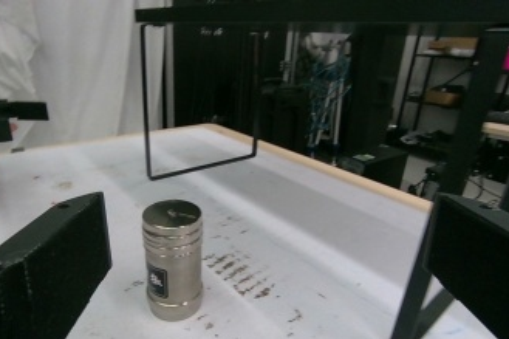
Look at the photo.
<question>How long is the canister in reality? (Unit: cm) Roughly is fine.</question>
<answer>9 centimeters</answer>
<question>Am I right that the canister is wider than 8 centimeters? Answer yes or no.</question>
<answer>No</answer>
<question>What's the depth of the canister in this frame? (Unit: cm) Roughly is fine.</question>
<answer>22 centimeters</answer>
